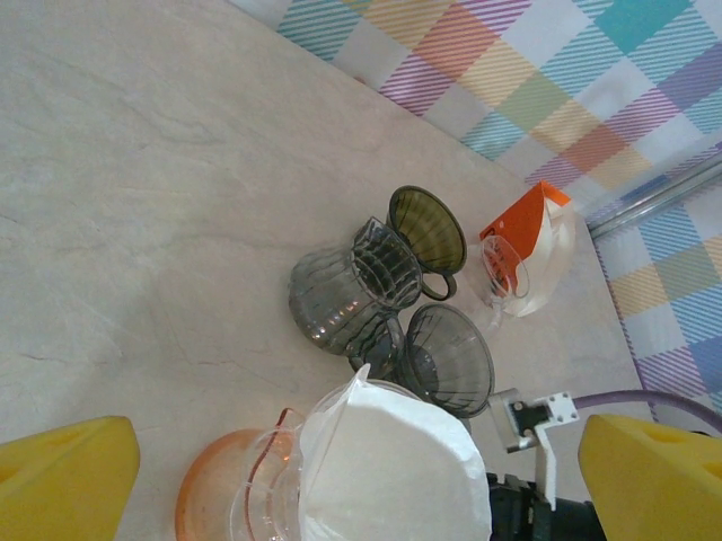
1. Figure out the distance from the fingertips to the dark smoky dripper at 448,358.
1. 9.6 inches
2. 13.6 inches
2.
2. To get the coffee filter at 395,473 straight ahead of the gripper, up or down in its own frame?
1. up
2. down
2.
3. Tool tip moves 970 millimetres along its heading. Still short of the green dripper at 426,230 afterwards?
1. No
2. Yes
1.
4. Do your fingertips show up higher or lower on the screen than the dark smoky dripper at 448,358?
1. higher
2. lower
2.
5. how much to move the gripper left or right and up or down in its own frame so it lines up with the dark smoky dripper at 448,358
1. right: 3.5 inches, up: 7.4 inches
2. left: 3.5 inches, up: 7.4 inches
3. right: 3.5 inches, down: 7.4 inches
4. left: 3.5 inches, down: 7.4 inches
3.
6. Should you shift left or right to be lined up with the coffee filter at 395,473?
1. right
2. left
1.
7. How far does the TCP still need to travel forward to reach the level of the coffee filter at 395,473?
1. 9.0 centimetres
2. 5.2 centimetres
1.
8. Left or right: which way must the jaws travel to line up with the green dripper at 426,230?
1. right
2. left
1.
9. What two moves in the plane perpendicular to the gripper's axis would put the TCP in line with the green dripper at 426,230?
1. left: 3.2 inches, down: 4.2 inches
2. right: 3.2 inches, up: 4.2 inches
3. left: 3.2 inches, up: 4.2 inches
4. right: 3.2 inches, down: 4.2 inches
4.
